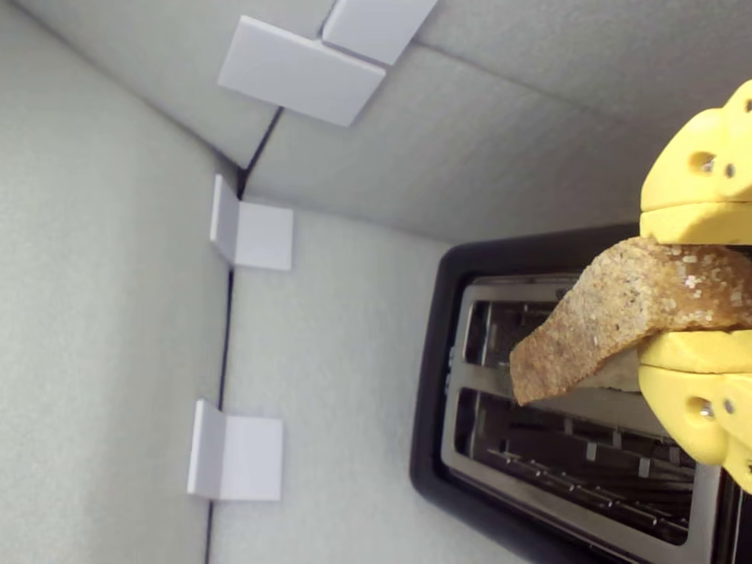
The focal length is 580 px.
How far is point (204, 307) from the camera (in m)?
0.52
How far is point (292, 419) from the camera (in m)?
0.55
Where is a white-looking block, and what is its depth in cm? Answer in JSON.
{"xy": [281, 67], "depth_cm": 45.5}
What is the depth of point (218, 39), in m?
0.43
